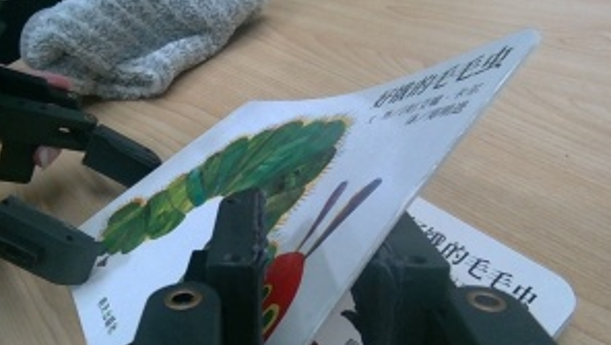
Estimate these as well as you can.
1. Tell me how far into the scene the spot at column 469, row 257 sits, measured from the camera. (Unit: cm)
I'd estimate 16.2cm.
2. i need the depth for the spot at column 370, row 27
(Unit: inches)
Depth: 13.0in.
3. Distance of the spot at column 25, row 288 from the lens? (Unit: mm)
Estimated at 212mm.
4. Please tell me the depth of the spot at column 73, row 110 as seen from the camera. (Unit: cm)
Approximately 23.3cm.
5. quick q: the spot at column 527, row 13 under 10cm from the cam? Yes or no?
no
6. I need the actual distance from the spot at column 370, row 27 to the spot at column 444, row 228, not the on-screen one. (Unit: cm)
Just about 20.0cm.
